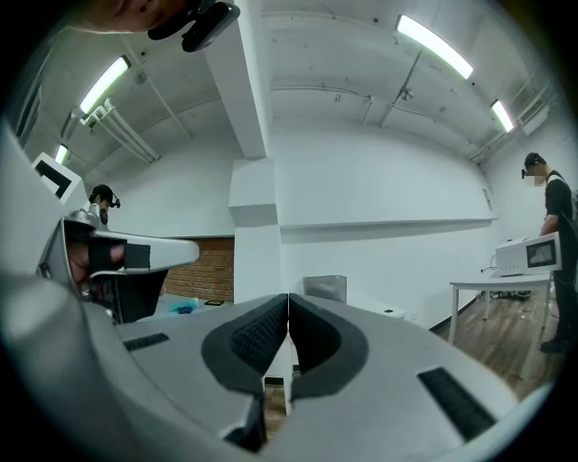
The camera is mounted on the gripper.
[request] depth of the surface at (182, 216)
(in meters) Return JSON.
[reply] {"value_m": 1.27}
[request] How far from the surface at (373, 235) is the surface at (403, 287)? (in meters) Return JSON.
[reply] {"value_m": 0.67}
[request] Looking at this photo, what's the depth of the surface at (373, 235)? (in meters) Return JSON.
[reply] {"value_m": 1.30}
[request] Order the surface at (275, 234) and the surface at (217, 180) by distance to the camera: which is closest? Return JSON.
[reply] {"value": "surface at (275, 234)"}
[request] Determine whether the surface at (336, 281) is positioned at a distance of less than 1.8 m from the camera. Return JSON.
[reply] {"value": true}
[request] Tell me the distance from the viewpoint to the surface at (403, 287). (in meters) Return JSON.
[reply] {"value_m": 1.15}
